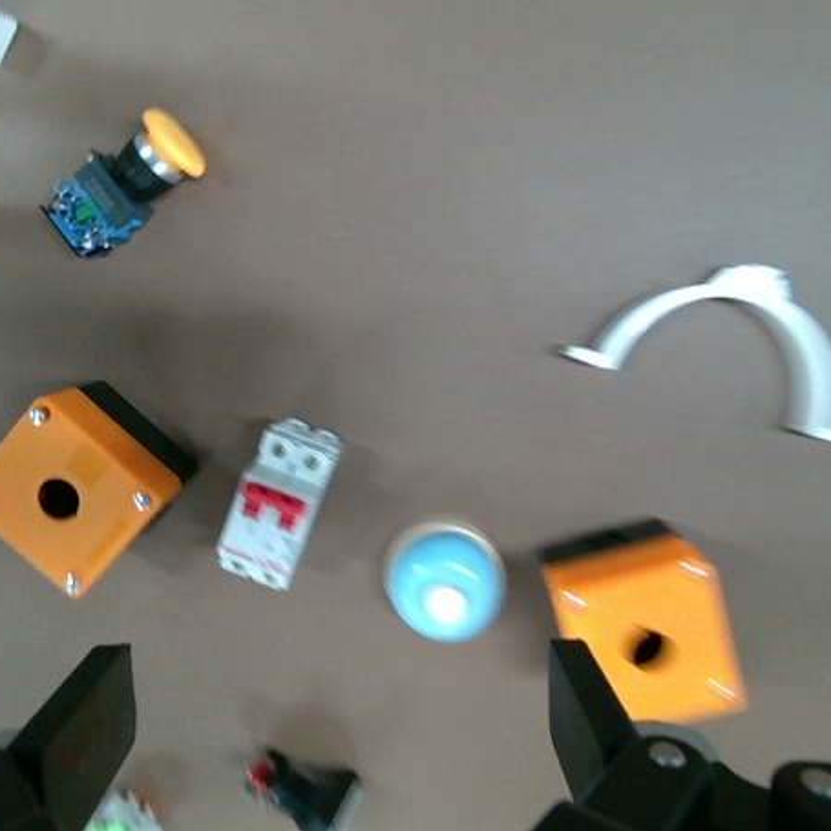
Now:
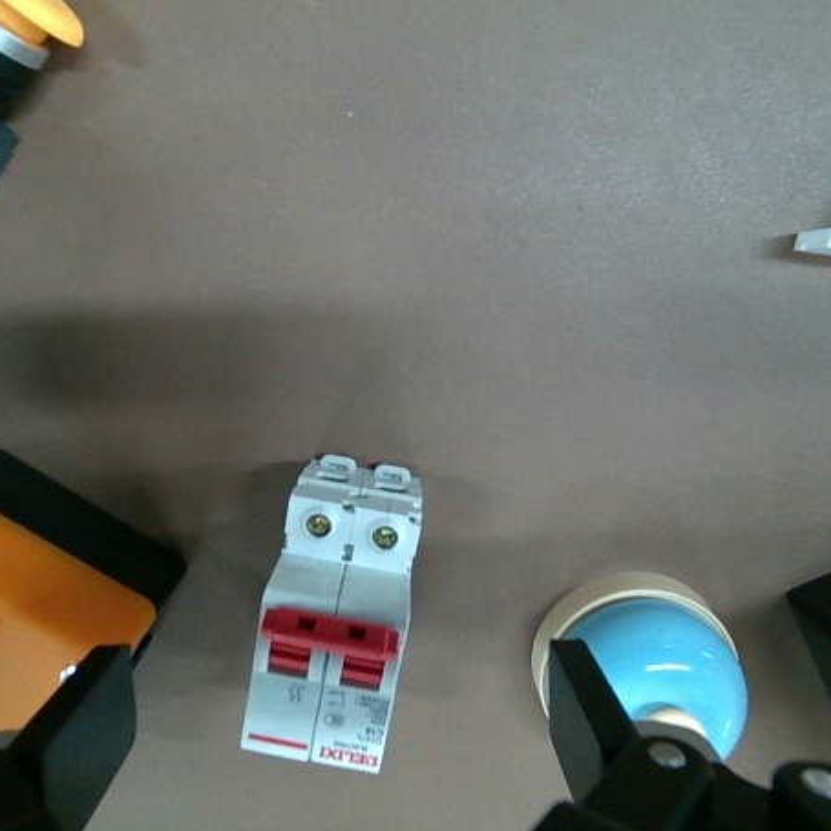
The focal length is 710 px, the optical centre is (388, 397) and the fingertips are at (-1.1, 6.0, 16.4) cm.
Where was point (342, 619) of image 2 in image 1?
[281, 493]
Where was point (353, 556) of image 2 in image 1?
[294, 470]
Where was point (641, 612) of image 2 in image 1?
[452, 537]
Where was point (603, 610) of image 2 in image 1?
[432, 534]
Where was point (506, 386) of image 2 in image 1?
[398, 399]
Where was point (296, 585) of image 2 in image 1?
[261, 475]
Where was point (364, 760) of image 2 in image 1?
[280, 571]
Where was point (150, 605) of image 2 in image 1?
[179, 481]
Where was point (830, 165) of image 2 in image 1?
[588, 310]
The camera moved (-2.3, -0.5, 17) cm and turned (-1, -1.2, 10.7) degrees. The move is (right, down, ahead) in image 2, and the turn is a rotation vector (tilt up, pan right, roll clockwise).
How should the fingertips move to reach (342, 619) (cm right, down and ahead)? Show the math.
In image 1: (281, 493)
Lens distortion: small
Corrected for the turn = (281, 493) rotated by (1, 1.2, -10.7) degrees = (315, 497)
Shift in y = 497 - 619 = -122 px
Pixels from centre = 497 - 397 = 100 px
Depth = (focal length * move down - pixels from centre * move ahead) / shift = (710 * (-0.5) - 100 * 17) / (-122) = (-355 - 1700) / (-122) = -2055 / (-122) = 16.8 cm
Right of the camera = (x - centre x) * depth / focal length = (342 - 388) * 16.8 / 710 = -1.1 cm
Down from the camera = (y - centre y) * depth / focal length = (619 - 397) * 16.8 / 710 = 5.3 cm
From the fingertips = (right, down, depth) - fingertips = (-1.1, 5.3, 16.8) - (-1.1, 6.0, 16.4) = (0.0, -0.7, 0.4) cm
Between the fingers? maybe
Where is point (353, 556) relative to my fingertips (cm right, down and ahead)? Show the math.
In image 1: (294, 470)
Lens distortion: small
Corrected for the turn = (294, 470) rotated by (1, 1.2, -10.7) degrees = (323, 472)
Shift in y = 472 - 556 = -84 px
Pixels from centre = 472 - 397 = 75 px
Depth = (focal length * move down - pixels from centre * move ahead) / shift = (710 * (-0.5) - 75 * 17) / (-84) = (-355 - 1275) / (-84) = -1630 / (-84) = 19.4 cm
Right of the camera = (x - centre x) * depth / focal length = (353 - 388) * 19.4 / 710 = -1.0 cm
Down from the camera = (y - centre y) * depth / focal length = (556 - 397) * 19.4 / 710 = 4.3 cm
From the fingertips = (right, down, depth) - fingertips = (-1.0, 4.3, 19.4) - (-1.1, 6.0, 16.4) = (0.1, -1.7, 3.0) cm
Between the fingers? no
